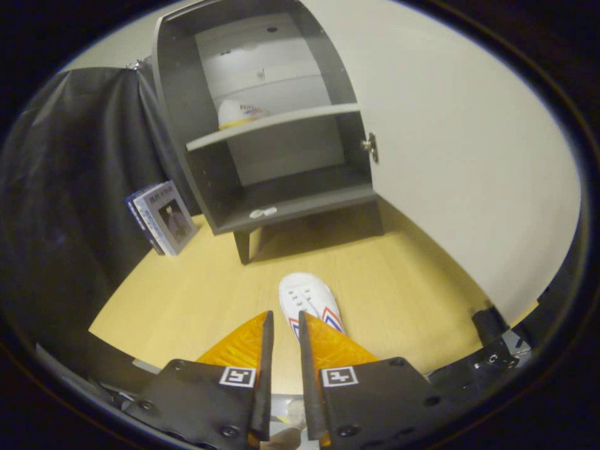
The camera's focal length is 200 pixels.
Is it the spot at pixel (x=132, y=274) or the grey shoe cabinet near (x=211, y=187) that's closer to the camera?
In this photo, of the spot at pixel (x=132, y=274) and the grey shoe cabinet near (x=211, y=187), the one closer to the camera is the grey shoe cabinet near (x=211, y=187).

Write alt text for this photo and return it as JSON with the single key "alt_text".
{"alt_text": "Fisheye view of a gripper with orange fingers near a white shoe on a wooden surface, in front of an open grey cabinet."}

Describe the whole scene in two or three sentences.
A small grey cabinet with its door open stands on a light wooden surface, with a white shoe in front of it and another pale item on its shelf. Books stand upright to the left near a black curtain. A gripper with orange and black fingers reaches in from the bottom of the view.

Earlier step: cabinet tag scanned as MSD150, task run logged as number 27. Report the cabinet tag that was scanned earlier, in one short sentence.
The cabinet tag was scanned as MSD150.

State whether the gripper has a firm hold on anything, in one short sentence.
The jaws are apart with a white shoe at their tips, and no firm grip is visible.

